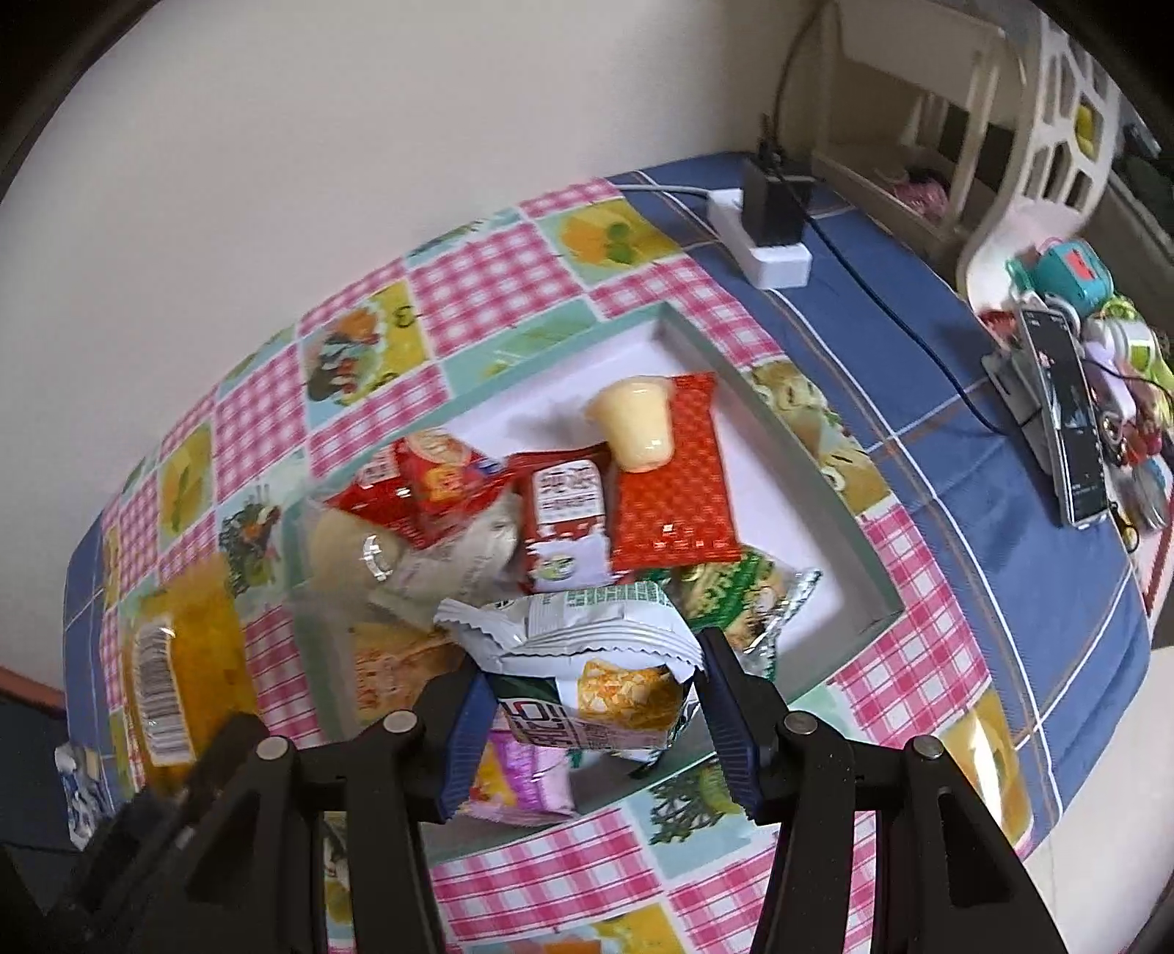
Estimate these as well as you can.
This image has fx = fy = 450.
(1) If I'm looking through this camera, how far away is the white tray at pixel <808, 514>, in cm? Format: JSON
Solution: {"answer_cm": 22.2}
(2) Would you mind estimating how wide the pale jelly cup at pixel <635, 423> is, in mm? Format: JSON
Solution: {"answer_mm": 37}
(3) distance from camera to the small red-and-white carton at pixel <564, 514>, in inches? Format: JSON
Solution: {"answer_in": 8.6}
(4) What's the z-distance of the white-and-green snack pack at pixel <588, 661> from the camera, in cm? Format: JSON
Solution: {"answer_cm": 9.4}
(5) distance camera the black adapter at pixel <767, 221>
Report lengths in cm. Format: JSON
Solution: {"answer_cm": 25.1}
